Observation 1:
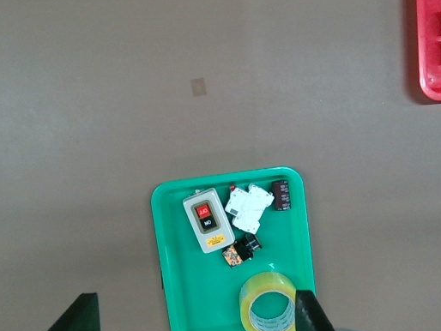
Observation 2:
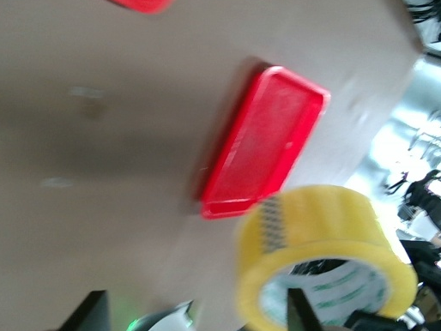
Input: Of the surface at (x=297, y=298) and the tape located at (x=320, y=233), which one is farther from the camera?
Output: The tape located at (x=320, y=233), it's more distant.
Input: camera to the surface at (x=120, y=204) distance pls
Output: That's 55.8 cm.
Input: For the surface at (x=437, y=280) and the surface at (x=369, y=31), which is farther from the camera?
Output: That would be the surface at (x=369, y=31).
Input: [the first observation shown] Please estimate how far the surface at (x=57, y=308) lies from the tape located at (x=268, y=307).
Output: Approximately 39.5 cm.
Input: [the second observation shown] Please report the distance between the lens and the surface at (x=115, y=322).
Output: Maybe 72.7 cm.
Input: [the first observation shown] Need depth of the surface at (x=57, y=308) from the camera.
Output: I'd estimate 60.9 cm.
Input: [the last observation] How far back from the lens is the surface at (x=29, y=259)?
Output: Approximately 49.0 cm.
